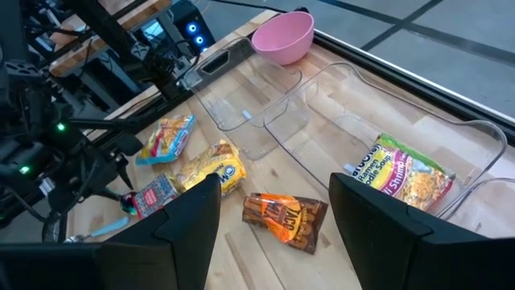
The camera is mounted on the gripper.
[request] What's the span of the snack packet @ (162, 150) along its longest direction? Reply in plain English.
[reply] Around 12.7 cm long.
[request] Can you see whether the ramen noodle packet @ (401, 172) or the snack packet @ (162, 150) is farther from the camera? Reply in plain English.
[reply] The snack packet, I'd say.
